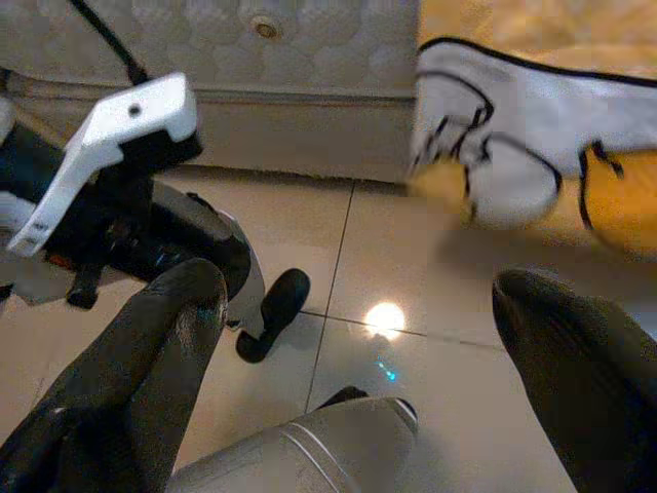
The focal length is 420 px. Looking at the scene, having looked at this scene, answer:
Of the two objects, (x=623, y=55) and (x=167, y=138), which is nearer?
(x=167, y=138)

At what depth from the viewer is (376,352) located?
0.693m

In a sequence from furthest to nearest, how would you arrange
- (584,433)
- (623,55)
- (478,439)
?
(478,439) > (623,55) > (584,433)

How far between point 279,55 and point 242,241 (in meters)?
0.258

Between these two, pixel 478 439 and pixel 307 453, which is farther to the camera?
pixel 478 439

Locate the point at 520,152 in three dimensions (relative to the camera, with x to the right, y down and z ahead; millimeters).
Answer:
(174, -84, 378)

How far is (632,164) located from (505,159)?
9.8cm

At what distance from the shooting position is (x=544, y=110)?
1.129ft

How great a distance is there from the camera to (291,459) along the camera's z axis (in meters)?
0.182

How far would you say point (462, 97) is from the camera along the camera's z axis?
37.0 cm

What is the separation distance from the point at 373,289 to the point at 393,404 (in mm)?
383

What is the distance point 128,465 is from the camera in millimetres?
61

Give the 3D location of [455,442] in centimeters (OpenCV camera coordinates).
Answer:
(18.8, 29.2, 61.9)

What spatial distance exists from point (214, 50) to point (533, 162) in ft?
1.347

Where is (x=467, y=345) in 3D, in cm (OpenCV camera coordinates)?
(22.1, 16.0, 66.5)

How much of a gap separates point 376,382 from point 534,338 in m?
0.625

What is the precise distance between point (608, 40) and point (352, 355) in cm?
54.3

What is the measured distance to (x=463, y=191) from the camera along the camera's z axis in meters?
0.432

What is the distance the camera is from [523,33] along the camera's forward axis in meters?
0.317

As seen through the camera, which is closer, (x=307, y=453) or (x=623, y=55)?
(x=307, y=453)

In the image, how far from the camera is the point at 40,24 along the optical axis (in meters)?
0.590

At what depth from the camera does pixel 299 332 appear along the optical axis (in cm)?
73.2

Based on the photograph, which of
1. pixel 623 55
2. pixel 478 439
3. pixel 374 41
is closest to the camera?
pixel 623 55
